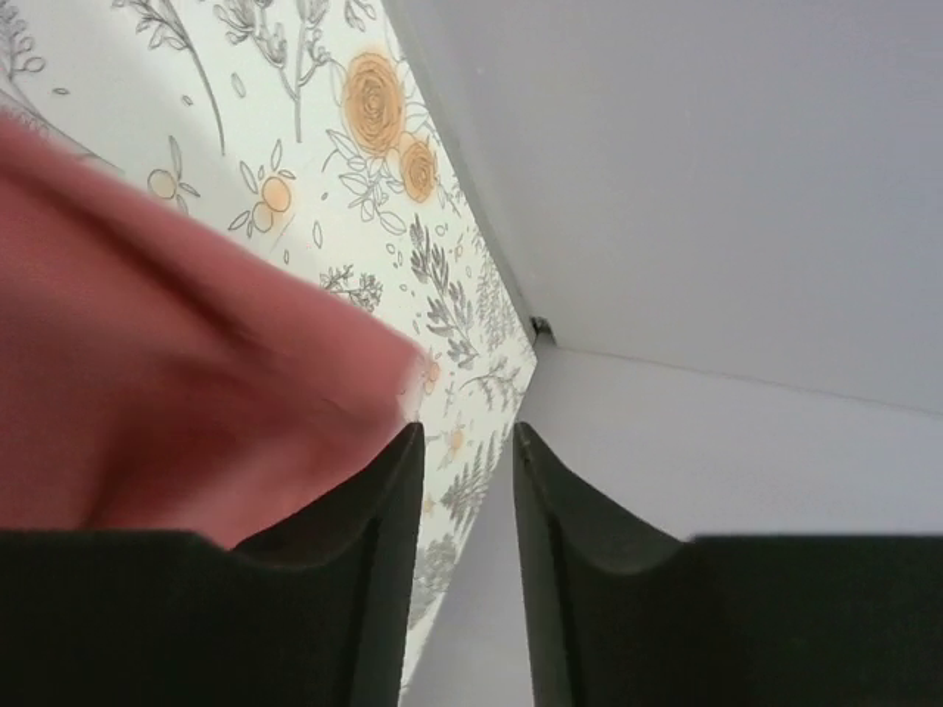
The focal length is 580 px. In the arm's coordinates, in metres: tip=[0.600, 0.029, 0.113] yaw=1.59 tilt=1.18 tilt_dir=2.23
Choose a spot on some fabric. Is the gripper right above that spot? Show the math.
Fabric: pixel (187, 389)
Where the gripper would land: (277, 393)
Gap right in the image ≈ -0.024 m
Gap up in the image ≈ 0.006 m
Image right, in the arm's axes = (cos(yaw), sin(yaw)) = (cos(1.59), sin(1.59)) = (-0.019, 1.000)
Image up, in the arm's axes = (-sin(yaw), cos(yaw)) = (-1.000, -0.019)
Move = gap right · image right + gap up · image up = -0.024 · (-0.019, 1.000) + 0.006 · (-1.000, -0.019) = (-0.006, -0.024) m
Target = tip + move = (0.600, 0.029) + (-0.006, -0.024) = (0.594, 0.005) m
Distance to move = √((-0.006)² + (-0.024)²) = 0.025 m
Lined up (within 0.02 m)? 0.025 ≥ 0.02, so no
